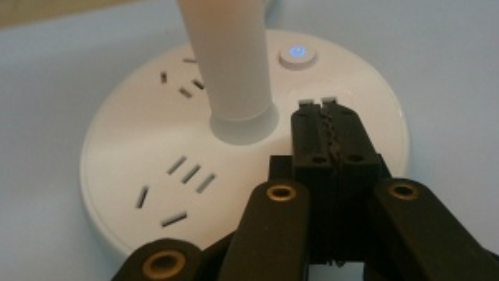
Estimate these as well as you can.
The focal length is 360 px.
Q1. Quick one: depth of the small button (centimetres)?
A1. 15.1

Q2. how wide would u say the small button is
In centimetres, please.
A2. 1.5

